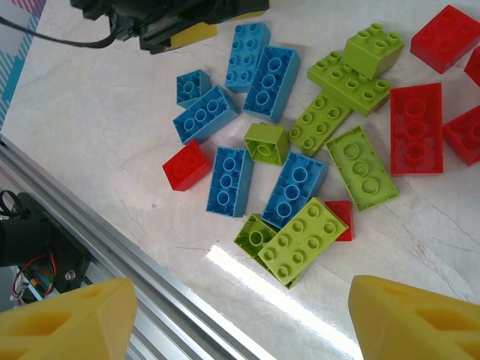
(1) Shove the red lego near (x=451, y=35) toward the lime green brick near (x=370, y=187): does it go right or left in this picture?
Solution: left
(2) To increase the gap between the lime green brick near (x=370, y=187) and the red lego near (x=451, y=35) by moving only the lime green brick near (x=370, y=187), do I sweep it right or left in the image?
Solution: left
